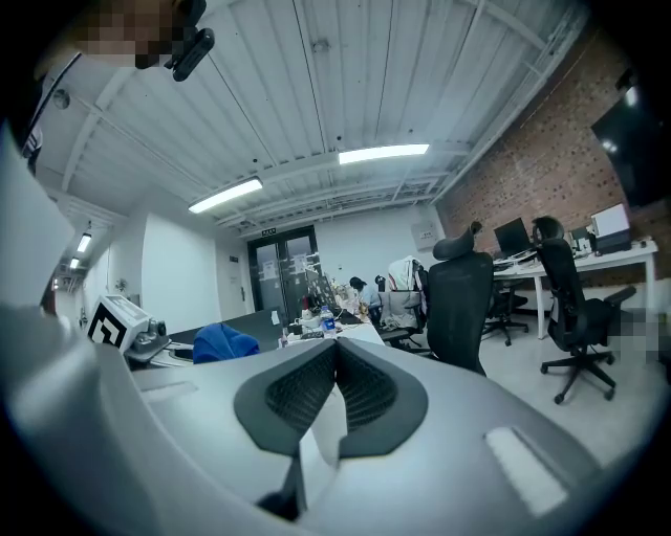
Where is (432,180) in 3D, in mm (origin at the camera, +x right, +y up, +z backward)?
(1956, 1645, -2716)

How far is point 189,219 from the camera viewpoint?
2.120 metres

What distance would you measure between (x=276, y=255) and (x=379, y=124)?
3498 millimetres

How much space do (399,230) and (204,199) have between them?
12.264ft

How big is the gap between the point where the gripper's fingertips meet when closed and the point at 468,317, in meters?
0.739

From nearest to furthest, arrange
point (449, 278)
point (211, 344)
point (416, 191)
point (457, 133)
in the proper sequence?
point (211, 344)
point (449, 278)
point (457, 133)
point (416, 191)

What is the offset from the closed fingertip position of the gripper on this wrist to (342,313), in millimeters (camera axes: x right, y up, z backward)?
(63, -366, -1148)

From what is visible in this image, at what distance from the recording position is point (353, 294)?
2.144 m

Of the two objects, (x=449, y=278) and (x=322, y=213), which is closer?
(x=449, y=278)

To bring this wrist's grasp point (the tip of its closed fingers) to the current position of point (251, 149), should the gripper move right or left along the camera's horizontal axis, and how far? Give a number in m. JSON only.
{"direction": "left", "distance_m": 1.059}

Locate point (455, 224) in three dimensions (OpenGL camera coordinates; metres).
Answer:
(2.526, 0.790, -2.843)

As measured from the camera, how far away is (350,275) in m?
3.551

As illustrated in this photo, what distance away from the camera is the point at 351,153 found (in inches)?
64.91

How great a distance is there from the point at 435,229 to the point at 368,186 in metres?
1.944

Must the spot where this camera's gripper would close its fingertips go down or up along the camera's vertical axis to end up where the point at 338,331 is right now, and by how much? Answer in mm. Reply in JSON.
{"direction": "down", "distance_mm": 416}

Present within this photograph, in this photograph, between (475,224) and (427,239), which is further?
(427,239)

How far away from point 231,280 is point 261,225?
1.450 metres

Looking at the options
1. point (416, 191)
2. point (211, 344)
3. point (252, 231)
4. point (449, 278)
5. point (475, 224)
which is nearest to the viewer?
point (211, 344)

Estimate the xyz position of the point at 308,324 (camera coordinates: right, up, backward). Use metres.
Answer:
(-0.215, -0.502, -1.229)

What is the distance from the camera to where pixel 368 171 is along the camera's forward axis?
253.8 cm

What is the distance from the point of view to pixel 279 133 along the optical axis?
153.0 centimetres

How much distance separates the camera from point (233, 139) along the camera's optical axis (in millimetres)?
1406

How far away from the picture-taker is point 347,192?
280.4 cm

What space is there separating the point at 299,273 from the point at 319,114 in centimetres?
316.2

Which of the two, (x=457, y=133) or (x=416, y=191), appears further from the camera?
(x=416, y=191)

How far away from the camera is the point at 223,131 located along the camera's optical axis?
4.120 feet

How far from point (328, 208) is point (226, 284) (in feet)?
8.972
